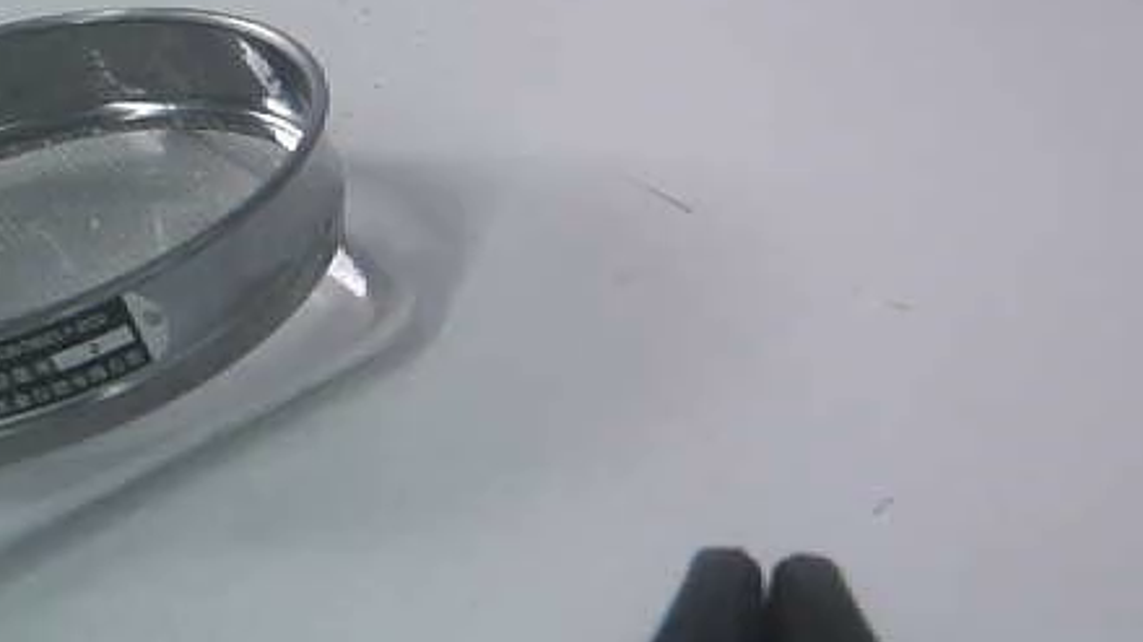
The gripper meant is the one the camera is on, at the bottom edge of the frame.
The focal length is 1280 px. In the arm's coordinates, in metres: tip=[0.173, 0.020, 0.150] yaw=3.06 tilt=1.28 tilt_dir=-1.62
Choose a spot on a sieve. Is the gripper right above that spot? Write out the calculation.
Sieve: pixel (120, 214)
Going straight down, the gripper lands: below the image
Error right in the image ≈ -0.247 m
Error up in the image ≈ 0.322 m
Image right, in the arm's axes = (cos(yaw), sin(yaw)) = (cos(3.06), sin(3.06)) = (-0.997, 0.082)
Image up, in the arm's axes = (-sin(yaw), cos(yaw)) = (-0.082, -0.997)
Move = error right × image right + error up × image up = -0.247 × (-0.997, 0.082) + 0.322 × (-0.082, -0.997) = (0.220, -0.341) m
Goal = tip + move = (0.173, 0.020) + (0.220, -0.341) = (0.393, -0.321) m
Distance to move = √(0.220² + (-0.341)²) = 0.406 m
Lined up (within 0.02 m)? 0.406 ≥ 0.02, so no
